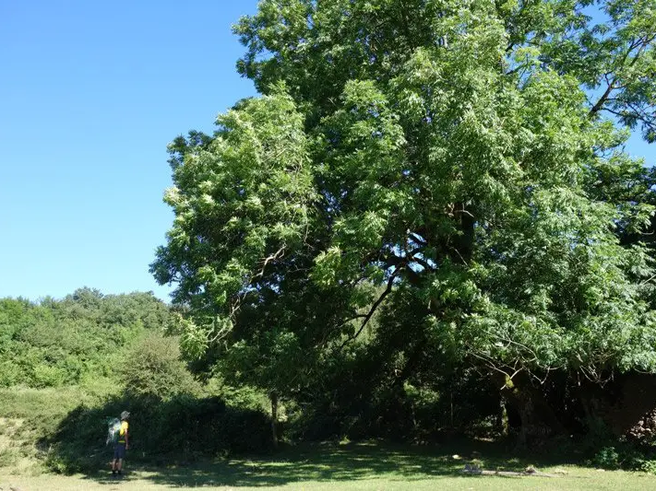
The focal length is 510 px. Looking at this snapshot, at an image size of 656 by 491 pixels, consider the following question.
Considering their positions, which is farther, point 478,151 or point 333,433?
point 333,433

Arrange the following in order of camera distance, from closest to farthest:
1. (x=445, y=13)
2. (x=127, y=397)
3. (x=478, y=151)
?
(x=478, y=151) → (x=445, y=13) → (x=127, y=397)

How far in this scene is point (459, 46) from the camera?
36.7ft

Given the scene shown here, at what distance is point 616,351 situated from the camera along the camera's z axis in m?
10.3

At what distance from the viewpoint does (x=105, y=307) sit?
67.2 meters

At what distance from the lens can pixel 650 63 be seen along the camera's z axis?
13666 mm

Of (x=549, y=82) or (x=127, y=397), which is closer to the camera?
(x=549, y=82)

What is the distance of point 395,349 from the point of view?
21917 millimetres

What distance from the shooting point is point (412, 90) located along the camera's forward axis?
38.7 ft

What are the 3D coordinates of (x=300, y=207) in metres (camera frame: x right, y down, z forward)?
(-0.65, -0.89, 11.95)

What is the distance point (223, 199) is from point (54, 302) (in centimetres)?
6123

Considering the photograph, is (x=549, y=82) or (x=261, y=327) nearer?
(x=549, y=82)

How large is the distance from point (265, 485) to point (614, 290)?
8.88 metres

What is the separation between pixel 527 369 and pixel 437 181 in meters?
4.71

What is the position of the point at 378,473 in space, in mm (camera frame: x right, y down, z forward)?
(1327, 5997, 13364)

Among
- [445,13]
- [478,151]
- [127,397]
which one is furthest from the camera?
[127,397]

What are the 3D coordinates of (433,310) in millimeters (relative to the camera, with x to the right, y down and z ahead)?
(2968, 1850, 14425)

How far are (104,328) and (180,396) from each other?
33.9 meters

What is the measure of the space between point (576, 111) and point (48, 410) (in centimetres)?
2151

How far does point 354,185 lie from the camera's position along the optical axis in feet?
44.0

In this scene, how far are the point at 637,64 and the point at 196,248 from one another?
495 inches

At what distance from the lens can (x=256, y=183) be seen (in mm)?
11900

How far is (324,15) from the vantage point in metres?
15.0
